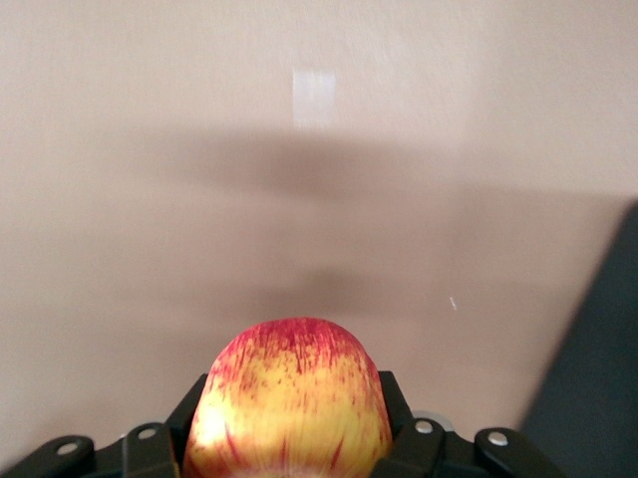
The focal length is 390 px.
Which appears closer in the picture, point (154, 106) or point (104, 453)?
point (104, 453)

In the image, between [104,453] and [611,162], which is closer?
[104,453]

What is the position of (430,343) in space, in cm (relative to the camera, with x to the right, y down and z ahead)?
(7.7, 7.1, 27.4)

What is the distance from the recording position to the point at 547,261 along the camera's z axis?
25.3cm

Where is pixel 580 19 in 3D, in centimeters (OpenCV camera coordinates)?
(13.8, -12.0, 20.5)

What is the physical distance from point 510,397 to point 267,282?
0.669 feet

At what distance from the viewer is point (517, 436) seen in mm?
104

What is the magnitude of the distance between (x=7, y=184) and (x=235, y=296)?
0.508 ft

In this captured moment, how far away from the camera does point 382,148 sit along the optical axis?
0.23 metres

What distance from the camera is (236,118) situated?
0.22m

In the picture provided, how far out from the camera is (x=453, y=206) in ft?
0.79

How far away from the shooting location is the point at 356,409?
0.10 m

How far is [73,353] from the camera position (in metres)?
0.28

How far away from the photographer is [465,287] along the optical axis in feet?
0.85

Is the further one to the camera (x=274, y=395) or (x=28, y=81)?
(x=28, y=81)

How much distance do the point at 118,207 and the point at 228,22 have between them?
12.8cm

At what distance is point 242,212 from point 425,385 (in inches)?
7.23
